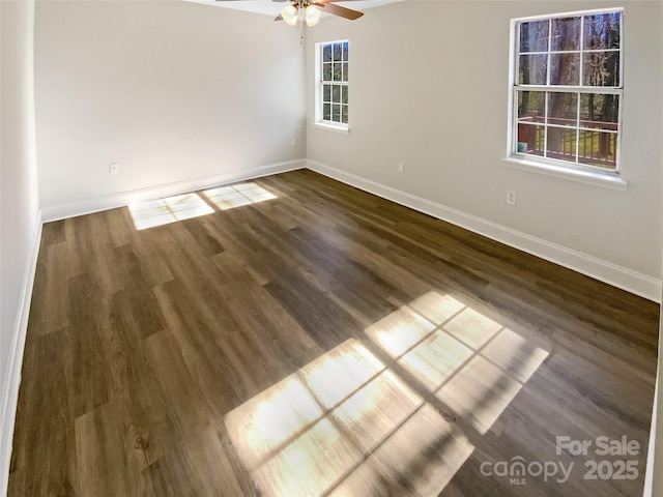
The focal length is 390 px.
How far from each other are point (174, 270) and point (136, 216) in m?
1.68

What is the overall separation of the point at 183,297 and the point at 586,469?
2512 millimetres

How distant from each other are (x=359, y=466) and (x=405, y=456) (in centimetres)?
20

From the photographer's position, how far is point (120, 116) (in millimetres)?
4605

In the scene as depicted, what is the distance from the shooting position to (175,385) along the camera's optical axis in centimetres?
203

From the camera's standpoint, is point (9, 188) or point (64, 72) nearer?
point (9, 188)

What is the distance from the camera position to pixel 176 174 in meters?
5.25

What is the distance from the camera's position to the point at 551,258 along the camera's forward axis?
336 cm

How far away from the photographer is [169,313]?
2.67 m

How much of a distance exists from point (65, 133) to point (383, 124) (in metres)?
3.58

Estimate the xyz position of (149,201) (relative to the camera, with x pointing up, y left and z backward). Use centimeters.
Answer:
(60, 233, -505)

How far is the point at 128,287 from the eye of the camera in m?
3.02

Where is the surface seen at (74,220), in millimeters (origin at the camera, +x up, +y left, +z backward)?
(322, 2912, -4457)

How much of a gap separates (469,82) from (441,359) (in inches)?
108

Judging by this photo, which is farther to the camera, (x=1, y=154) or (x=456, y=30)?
(x=456, y=30)

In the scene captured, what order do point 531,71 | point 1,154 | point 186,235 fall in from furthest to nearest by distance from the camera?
point 186,235
point 531,71
point 1,154

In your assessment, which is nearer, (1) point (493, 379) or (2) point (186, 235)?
(1) point (493, 379)

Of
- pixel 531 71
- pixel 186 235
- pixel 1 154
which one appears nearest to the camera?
pixel 1 154

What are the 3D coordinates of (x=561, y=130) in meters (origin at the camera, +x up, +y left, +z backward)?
(0.95, -1.87, -3.20)

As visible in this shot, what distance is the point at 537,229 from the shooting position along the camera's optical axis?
3439 mm

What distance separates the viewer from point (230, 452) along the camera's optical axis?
1663mm

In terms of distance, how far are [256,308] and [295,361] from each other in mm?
648

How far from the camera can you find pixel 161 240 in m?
3.85
